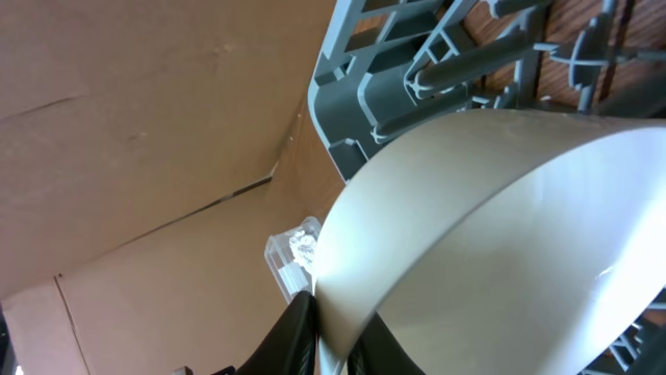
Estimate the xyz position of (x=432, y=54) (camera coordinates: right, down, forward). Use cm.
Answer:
(7.3, -9.3, 23.9)

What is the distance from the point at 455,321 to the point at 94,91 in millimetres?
321

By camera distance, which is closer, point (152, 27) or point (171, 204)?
point (152, 27)

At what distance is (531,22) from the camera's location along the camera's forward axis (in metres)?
0.178

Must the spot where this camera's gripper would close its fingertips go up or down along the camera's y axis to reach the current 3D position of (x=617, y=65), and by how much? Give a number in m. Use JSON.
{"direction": "up", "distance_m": 0.092}

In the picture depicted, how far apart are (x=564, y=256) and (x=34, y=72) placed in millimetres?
335

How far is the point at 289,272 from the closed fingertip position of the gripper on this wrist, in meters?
0.926

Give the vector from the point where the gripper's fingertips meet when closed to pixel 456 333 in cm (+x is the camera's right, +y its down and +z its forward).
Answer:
(5.1, 2.4, 4.0)

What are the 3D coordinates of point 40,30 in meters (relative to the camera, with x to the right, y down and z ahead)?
(-0.180, -0.096, 0.208)

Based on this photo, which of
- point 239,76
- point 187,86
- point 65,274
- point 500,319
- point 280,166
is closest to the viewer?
point 500,319

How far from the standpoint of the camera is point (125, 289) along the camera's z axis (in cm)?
98.4

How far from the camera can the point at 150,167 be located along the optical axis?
0.506m

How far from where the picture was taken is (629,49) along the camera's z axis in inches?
5.97

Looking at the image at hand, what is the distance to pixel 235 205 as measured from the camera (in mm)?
1128

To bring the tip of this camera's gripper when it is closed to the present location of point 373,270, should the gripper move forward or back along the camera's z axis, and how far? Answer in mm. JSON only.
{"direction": "back", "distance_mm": 23}

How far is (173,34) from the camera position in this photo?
0.265 metres

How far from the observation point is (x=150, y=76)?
0.988 feet

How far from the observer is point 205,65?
32.6 centimetres

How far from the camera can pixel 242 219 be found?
44.39 inches

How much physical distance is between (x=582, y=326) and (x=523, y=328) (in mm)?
20

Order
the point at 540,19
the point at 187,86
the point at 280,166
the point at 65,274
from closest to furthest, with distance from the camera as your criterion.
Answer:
the point at 540,19
the point at 187,86
the point at 280,166
the point at 65,274

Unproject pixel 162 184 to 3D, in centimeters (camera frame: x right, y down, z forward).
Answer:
(-30.6, -0.2, 61.6)

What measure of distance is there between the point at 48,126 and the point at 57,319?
89.7 centimetres

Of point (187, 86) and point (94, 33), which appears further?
point (187, 86)

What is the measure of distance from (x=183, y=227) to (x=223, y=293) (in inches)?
9.52

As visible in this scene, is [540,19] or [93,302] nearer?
[540,19]

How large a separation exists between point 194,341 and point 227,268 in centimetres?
23.0
